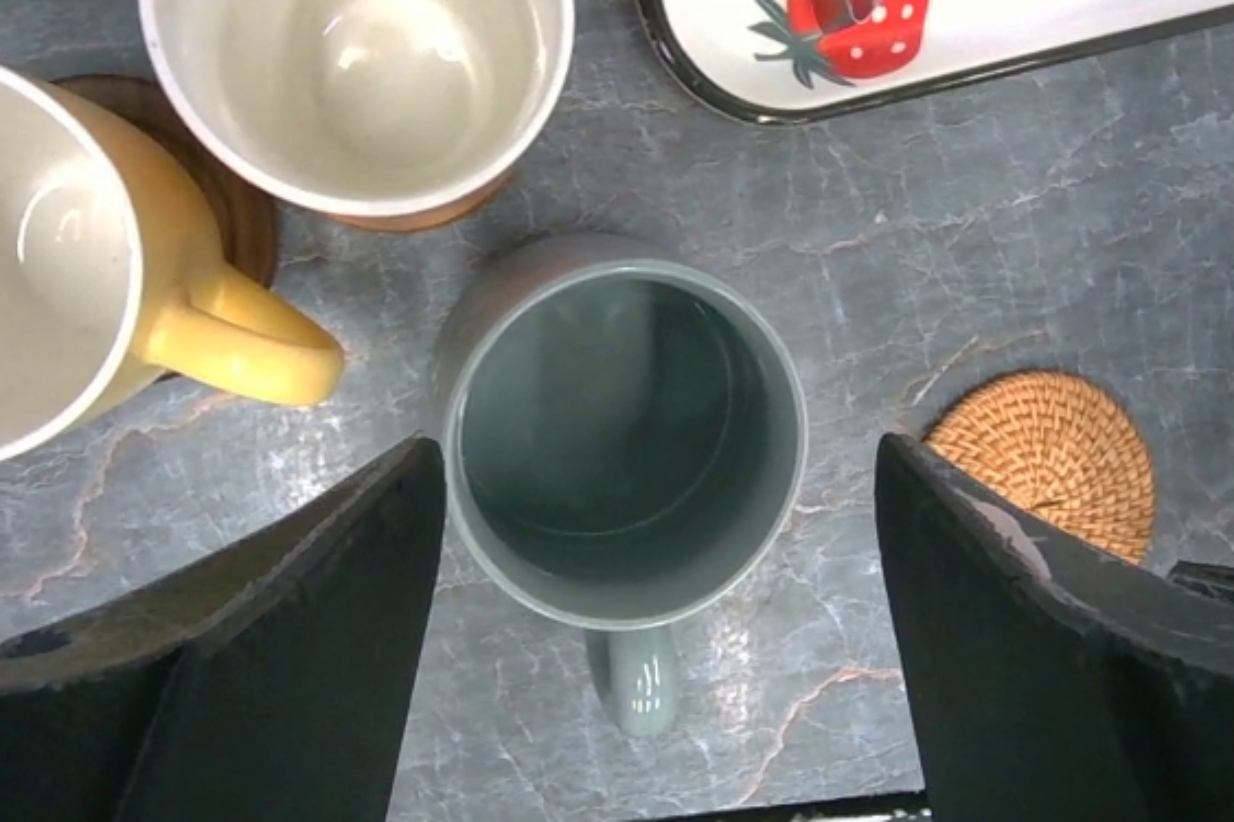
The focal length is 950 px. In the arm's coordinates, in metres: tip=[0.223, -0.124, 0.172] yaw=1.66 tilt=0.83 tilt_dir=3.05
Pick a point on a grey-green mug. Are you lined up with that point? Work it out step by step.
Grey-green mug: at (617, 386)
Where the gripper would land if it went straight down: (562, 364)
Offset right in the picture ≈ 0.018 m
Offset up in the picture ≈ -0.009 m
Picture right, in the arm's axes = (cos(yaw), sin(yaw)) = (cos(1.66), sin(1.66)) = (-0.089, 0.996)
Picture up, in the arm's axes = (-sin(yaw), cos(yaw)) = (-0.996, -0.089)
Move = offset right · picture right + offset up · picture up = 0.018 · (-0.089, 0.996) + (-0.009) · (-0.996, -0.089) = (0.007, 0.019) m
New position = tip + move = (0.223, -0.124) + (0.007, 0.019) = (0.230, -0.105) m
Length of the move = √(0.007² + 0.019²) = 0.02025 m
Lined up (within 0.02 m)? 0.02025 ≥ 0.02, so no
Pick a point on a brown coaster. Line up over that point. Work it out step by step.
Brown coaster: at (1037, 435)
Where the gripper would land if it went straight down: (562, 364)
Offset right in the picture ≈ 0.170 m
Offset up in the picture ≈ -0.030 m
Picture right, in the arm's axes = (cos(yaw), sin(yaw)) = (cos(1.66), sin(1.66)) = (-0.089, 0.996)
Picture up, in the arm's axes = (-sin(yaw), cos(yaw)) = (-0.996, -0.089)
Move = offset right · picture right + offset up · picture up = 0.170 · (-0.089, 0.996) + (-0.030) · (-0.996, -0.089) = (0.015, 0.172) m
New position = tip + move = (0.223, -0.124) + (0.015, 0.172) = (0.238, 0.048) m
Length of the move = √(0.015² + 0.172²) = 0.173 m
Already lined up (within 0.02 m)? 0.173 ≥ 0.02, so no
